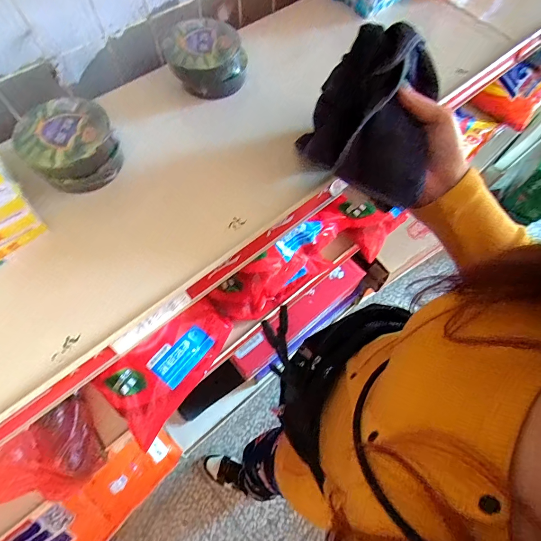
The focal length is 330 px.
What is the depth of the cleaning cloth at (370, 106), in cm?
32.8
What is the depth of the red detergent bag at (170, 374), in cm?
64.7
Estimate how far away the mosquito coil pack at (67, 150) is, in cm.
36.6
